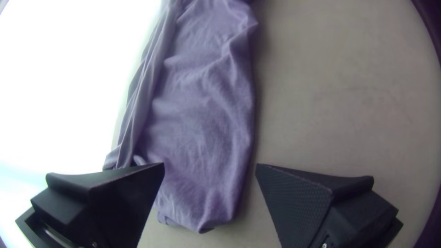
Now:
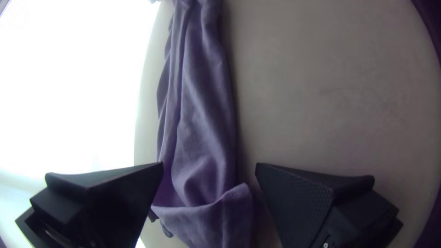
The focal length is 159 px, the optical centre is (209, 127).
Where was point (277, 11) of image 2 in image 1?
[316, 23]
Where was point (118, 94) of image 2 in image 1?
[109, 84]
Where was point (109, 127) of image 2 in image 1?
[94, 117]
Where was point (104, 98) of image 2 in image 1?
[94, 86]
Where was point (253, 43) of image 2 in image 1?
[294, 46]
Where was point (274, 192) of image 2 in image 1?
on the gripper
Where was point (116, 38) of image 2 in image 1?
[117, 26]
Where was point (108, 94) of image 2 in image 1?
[98, 82]
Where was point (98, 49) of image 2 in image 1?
[97, 34]
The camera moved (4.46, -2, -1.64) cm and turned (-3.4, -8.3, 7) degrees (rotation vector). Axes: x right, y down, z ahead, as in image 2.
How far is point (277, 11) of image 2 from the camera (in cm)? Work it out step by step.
In image 1: (316, 23)
Lens distortion: too large to triangulate
Estimated depth ≈ 9.3 cm
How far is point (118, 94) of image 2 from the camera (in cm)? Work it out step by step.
In image 1: (109, 84)
Lens distortion: too large to triangulate
Estimated depth ≈ 59.6 cm
